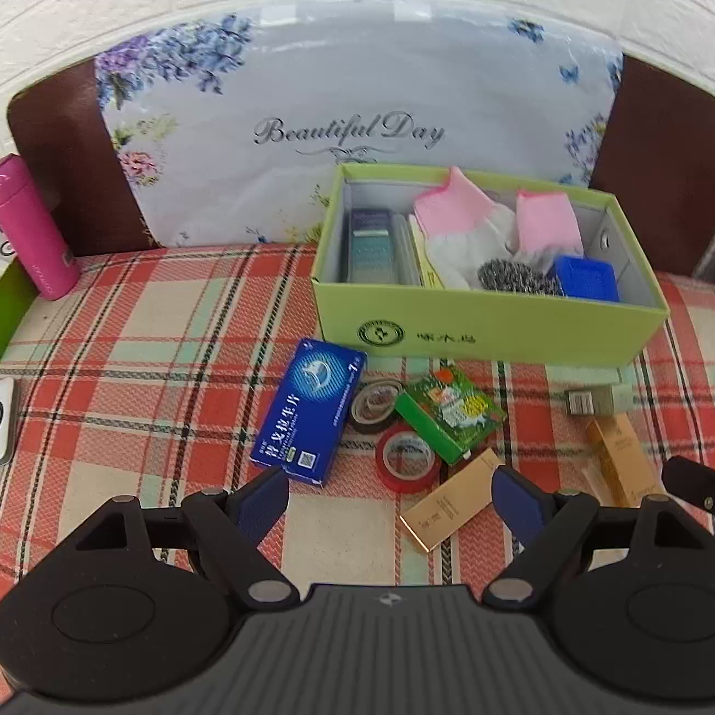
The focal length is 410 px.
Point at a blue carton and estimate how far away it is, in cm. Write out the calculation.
Pixel: (310, 410)
Endpoints: (274, 396), (345, 422)
Size in the image = sqrt((345 - 274)^2 + (422 - 396)^2) = 76 px
Physical size ≈ 5.8 cm
Depth = focal length * physical size / size in the image = 410 * 5.8 / 76 = 31.3 cm
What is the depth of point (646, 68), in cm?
23.4
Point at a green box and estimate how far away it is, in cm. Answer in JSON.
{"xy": [483, 330], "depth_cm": 30.4}
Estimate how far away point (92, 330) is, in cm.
35.1
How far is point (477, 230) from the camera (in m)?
0.345
